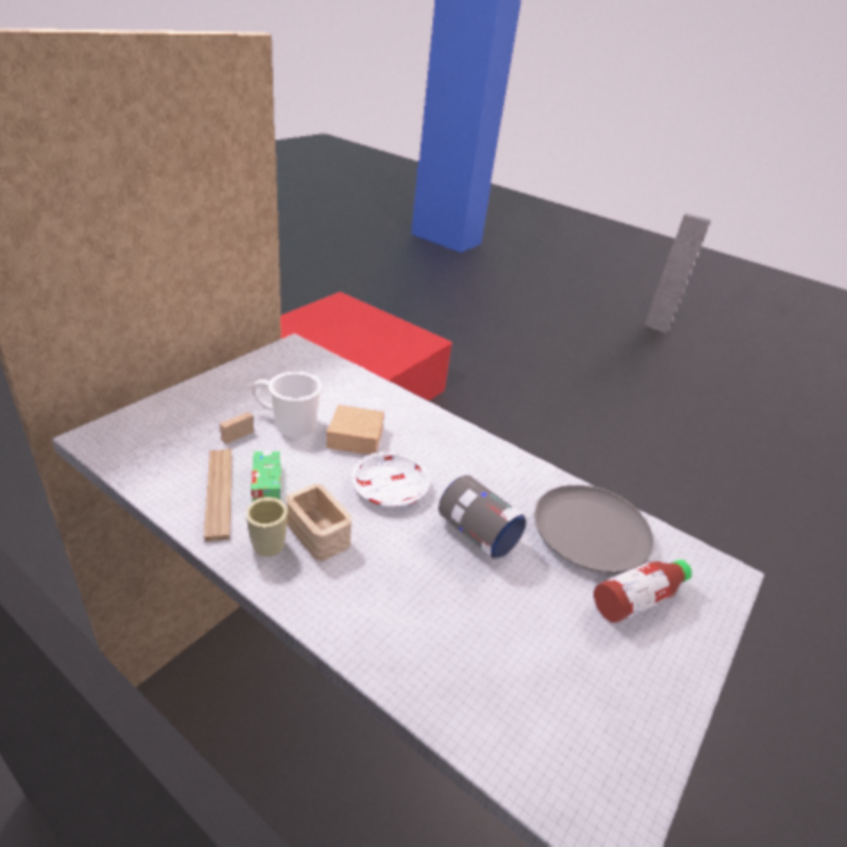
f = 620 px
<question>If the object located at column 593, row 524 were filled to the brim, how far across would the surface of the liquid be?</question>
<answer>17.2cm.</answer>
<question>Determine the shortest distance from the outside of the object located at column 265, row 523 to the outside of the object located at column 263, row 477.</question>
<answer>5.6cm.</answer>
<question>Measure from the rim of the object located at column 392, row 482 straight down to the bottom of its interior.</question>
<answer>1.6cm.</answer>
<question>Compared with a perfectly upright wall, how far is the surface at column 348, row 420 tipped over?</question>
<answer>90 degrees.</answer>
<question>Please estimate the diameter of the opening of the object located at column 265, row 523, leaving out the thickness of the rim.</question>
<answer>4.5cm.</answer>
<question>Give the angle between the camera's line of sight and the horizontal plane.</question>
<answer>36 degrees.</answer>
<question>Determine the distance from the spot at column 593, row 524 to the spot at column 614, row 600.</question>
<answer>17.4cm.</answer>
